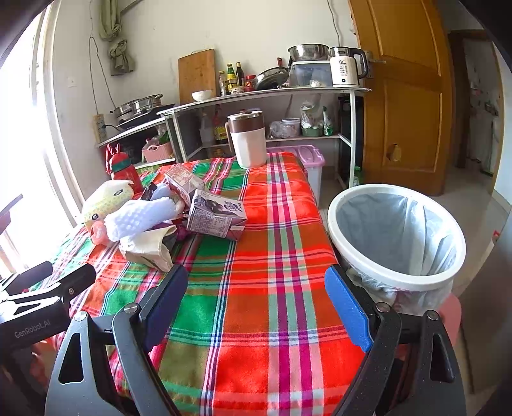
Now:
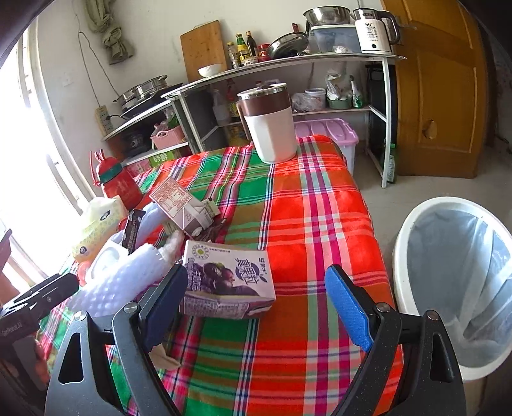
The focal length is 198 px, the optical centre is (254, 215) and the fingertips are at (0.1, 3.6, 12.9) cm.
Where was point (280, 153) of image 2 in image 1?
[254, 161]
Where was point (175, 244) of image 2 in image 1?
[178, 208]
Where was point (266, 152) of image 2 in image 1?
[244, 160]
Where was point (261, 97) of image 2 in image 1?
[244, 119]
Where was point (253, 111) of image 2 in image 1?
[237, 129]
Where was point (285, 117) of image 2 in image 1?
[260, 135]
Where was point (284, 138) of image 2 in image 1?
[258, 151]
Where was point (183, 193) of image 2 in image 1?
[189, 173]
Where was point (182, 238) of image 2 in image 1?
[183, 206]
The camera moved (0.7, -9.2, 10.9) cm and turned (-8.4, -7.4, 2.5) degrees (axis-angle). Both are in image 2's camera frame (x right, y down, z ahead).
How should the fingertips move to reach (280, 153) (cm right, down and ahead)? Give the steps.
Same point in image 1: (254, 161)
Lens distortion: small
With the camera's turn undone = (254, 161) rotated by (8.4, 7.4, -2.5) degrees = (277, 127)
Shift in y = 127 - 153 = -26 px
Pixels from centre = 127 - 215 = -88 px
Depth = (focal length * move down - pixels from centre * move ahead) / shift = (198 * (-9.2) - (-88) * 10.9) / (-26) = (-1821.6 - (-959.2)) / (-26) = -862.4 / (-26) = 33.2 cm
Right of the camera: about 4.5 cm
Down from the camera: about -10.9 cm
Offset = (right, down, depth) - fingertips = (4.5, -10.9, 33.2) - (0.1, 3.6, 12.9) = (4.4, -14.5, 20.3) cm
Between the fingers? no
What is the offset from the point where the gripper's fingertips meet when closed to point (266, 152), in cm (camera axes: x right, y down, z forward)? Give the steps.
Same point in image 1: (244, 160)
Lens distortion: small
With the camera's turn undone = (244, 160) rotated by (8.4, 7.4, -2.5) degrees = (267, 127)
Shift in y = 127 - 152 = -25 px
Pixels from centre = 127 - 215 = -88 px
Depth = (focal length * move down - pixels from centre * move ahead) / shift = (198 * (-9.2) - (-88) * 10.9) / (-25) = (-1821.6 - (-959.2)) / (-25) = -862.4 / (-25) = 34.5 cm
Right of the camera: about 2.1 cm
Down from the camera: about -11.4 cm
Offset = (right, down, depth) - fingertips = (2.1, -11.4, 34.5) - (0.1, 3.6, 12.9) = (2.0, -15.0, 21.6) cm
Between the fingers? no
